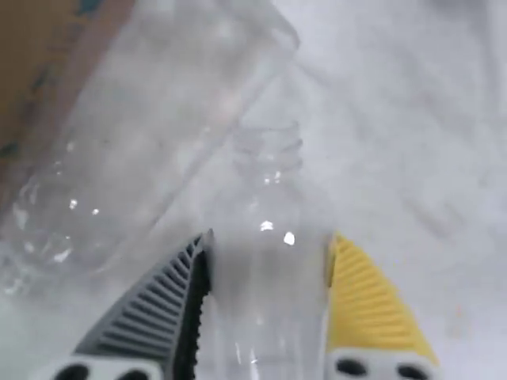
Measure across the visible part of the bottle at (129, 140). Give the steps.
Real size ≈ 4.0 cm
Edge pixels: (78, 100), (184, 185)
Size in pixels = √((184 - 78)² + (185 - 100)²) = 136 px
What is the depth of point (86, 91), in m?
0.104
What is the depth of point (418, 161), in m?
0.115
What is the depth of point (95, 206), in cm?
12.1
